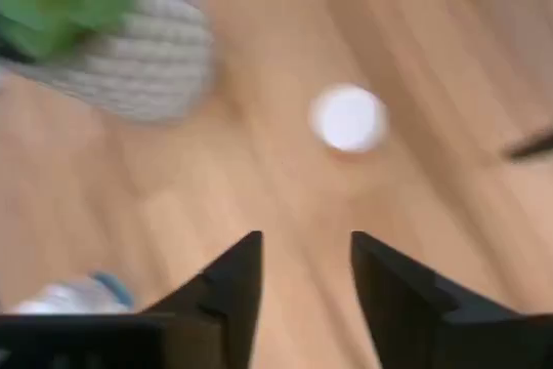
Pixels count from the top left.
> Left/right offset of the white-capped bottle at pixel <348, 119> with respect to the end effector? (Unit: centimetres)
Should be 3.6 cm to the right.
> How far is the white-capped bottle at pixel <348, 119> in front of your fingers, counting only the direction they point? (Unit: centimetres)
13.2 cm more.
